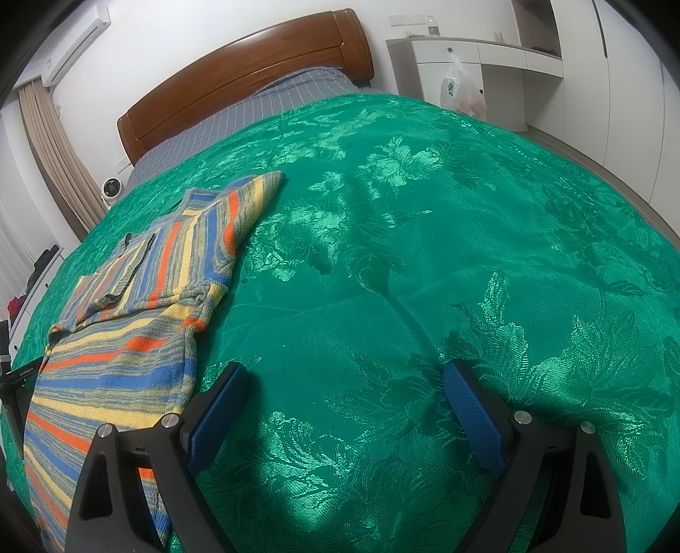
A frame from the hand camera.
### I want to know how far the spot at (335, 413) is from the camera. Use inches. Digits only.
3.7

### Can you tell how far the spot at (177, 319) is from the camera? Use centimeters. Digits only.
14.1

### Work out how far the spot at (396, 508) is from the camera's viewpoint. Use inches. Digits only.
2.7

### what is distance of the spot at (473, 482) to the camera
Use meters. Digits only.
0.067

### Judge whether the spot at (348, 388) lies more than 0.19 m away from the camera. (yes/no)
No.

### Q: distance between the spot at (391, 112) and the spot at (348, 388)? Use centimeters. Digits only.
35.2

